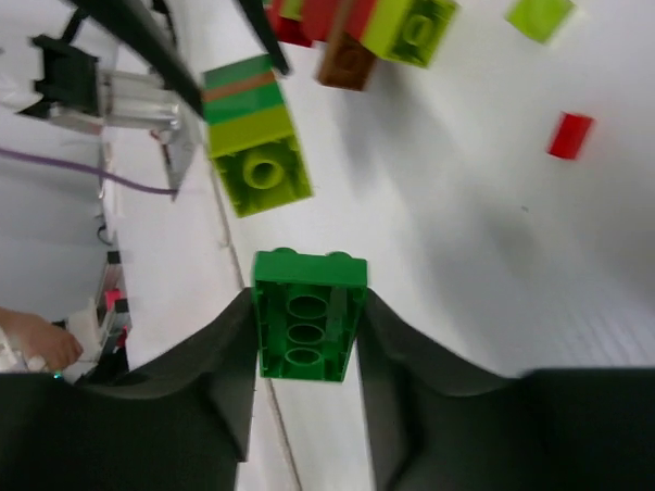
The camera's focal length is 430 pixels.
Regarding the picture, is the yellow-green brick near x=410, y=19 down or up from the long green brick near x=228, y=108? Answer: Up
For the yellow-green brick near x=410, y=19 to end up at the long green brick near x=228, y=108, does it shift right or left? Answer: Left
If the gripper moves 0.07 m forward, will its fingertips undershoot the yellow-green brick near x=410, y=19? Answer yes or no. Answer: Yes
